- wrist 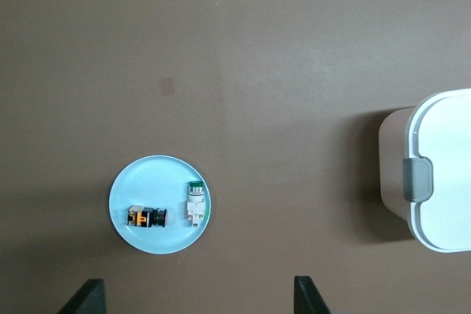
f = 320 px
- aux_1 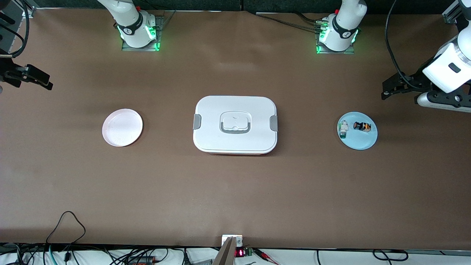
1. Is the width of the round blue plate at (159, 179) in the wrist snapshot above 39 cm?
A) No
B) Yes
A)
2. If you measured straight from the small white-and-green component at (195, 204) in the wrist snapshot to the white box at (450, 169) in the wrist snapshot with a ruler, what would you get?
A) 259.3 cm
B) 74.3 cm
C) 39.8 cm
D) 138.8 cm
C)
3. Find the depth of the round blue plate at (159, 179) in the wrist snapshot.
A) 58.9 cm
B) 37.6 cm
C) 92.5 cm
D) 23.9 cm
A)
